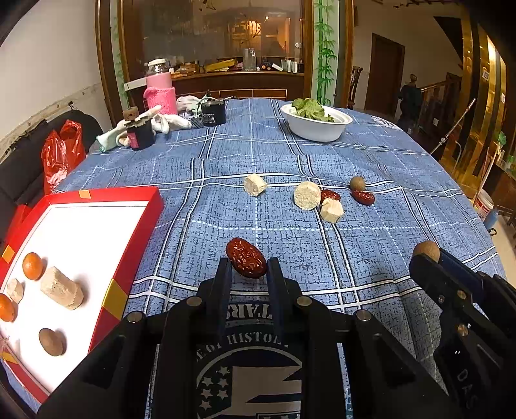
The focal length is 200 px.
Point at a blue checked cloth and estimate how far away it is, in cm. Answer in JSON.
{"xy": [352, 264], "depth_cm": 16.3}
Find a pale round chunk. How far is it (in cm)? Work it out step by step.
Location: (307, 194)
Endpoints: (307, 181), (307, 210)
Span in pixels = 210 - 181 = 29 px
True span ≈ 3.3 cm
Distance from the camera = focal length × true span / span in pixels = 200 × 3.3 / 29 = 22.8 cm
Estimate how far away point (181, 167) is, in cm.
27.1
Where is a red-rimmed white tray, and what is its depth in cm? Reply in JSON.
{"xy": [94, 234], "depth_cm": 18.5}
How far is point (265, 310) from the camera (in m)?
0.137
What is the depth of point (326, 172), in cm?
27.8
